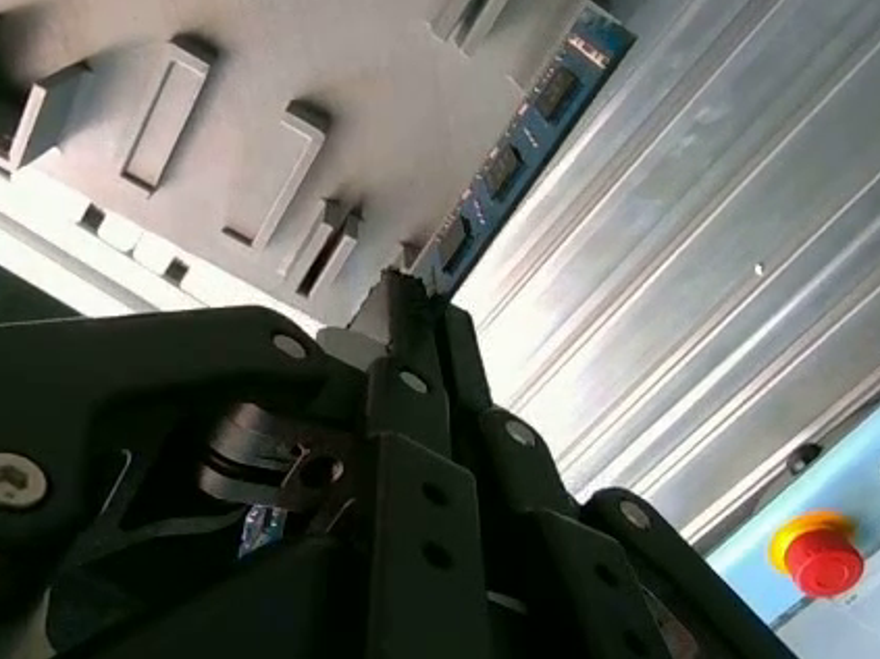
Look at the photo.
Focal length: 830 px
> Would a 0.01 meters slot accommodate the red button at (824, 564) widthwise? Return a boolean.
false
